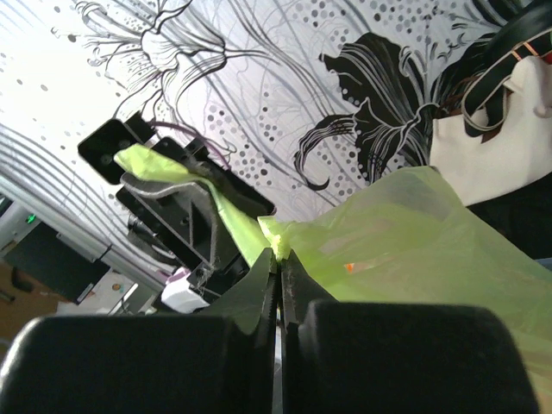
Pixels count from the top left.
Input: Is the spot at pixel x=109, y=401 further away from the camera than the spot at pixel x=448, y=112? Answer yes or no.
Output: No
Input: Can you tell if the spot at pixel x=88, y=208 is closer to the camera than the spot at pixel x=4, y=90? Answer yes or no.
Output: No
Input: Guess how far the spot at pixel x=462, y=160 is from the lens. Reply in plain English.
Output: The spot at pixel x=462, y=160 sits about 69.9 centimetres away.
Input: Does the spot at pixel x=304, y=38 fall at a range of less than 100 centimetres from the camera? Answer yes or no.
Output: Yes
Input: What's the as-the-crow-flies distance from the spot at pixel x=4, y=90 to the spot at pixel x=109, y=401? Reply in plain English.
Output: ~82.2 centimetres
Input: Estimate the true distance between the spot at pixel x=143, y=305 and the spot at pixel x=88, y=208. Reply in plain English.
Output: The distance is about 36.8 centimetres.
